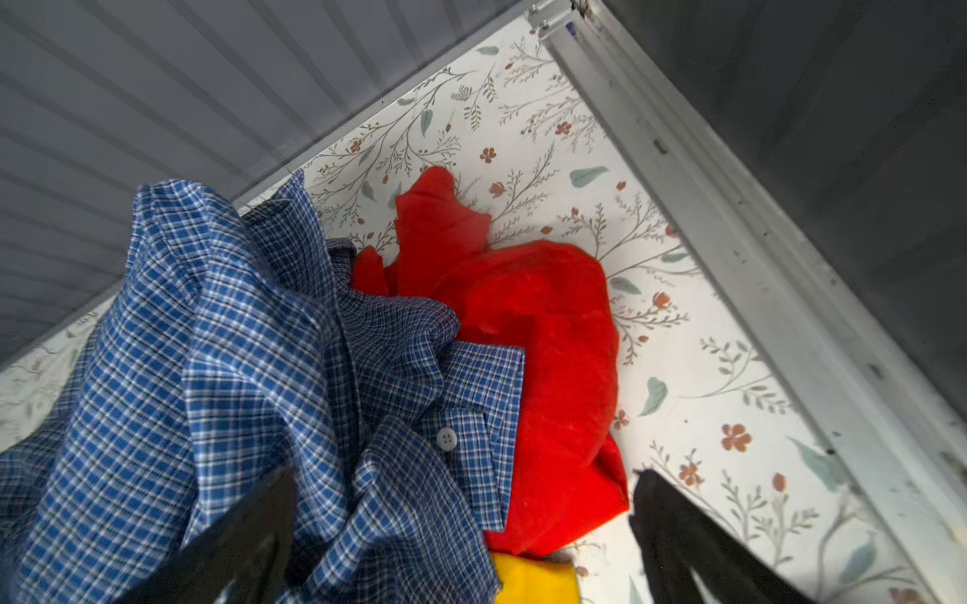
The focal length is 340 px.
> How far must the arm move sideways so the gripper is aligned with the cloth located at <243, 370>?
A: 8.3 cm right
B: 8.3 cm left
B: 8.3 cm left
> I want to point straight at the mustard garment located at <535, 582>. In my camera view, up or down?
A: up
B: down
B: down
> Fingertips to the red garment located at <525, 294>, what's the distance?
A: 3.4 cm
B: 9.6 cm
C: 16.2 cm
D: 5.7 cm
C: 16.2 cm
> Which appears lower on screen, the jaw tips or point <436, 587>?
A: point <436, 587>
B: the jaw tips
A: point <436, 587>
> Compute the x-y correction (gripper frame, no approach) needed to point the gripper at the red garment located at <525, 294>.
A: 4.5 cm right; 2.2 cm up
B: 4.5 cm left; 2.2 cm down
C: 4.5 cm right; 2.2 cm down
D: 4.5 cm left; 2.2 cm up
C: 4.5 cm right; 2.2 cm down
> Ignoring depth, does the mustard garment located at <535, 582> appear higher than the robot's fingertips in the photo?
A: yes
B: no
B: no
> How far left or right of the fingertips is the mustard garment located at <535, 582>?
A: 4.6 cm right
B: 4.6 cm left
A: 4.6 cm right
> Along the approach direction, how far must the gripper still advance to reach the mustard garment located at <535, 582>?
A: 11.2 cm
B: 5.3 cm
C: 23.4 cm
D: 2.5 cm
B: 5.3 cm
